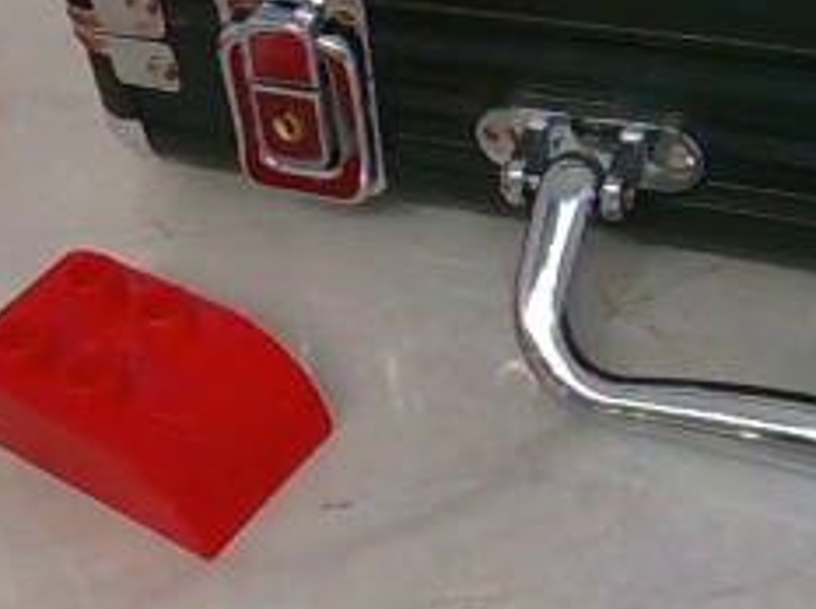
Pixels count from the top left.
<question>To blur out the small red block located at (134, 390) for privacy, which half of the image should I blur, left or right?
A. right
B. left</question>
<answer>B</answer>
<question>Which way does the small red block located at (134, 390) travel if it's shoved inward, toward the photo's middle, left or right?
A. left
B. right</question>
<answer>B</answer>
